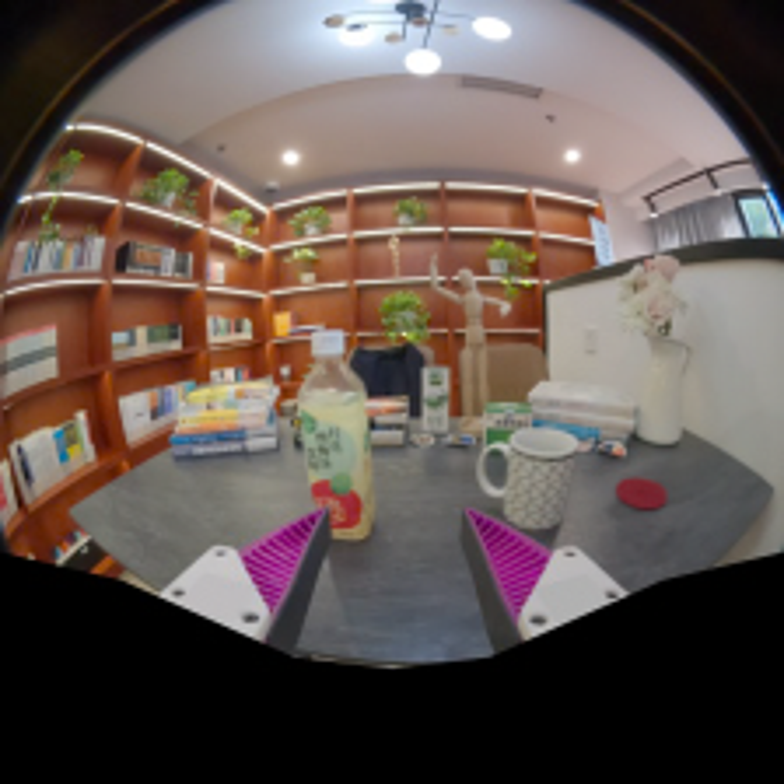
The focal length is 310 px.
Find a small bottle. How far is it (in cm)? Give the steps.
Pixel: (337, 432)
Endpoints: (301, 437), (367, 431)
Size in pixels = √((367 - 301)² + (437 - 431)²) = 66 px
Actual size ≈ 6.3 cm
Distance from the camera = focal length · actual size / size in pixels = 310 · 6.3 / 66 = 29.6 cm
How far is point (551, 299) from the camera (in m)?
1.283
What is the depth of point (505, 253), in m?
2.137
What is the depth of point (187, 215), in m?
1.431
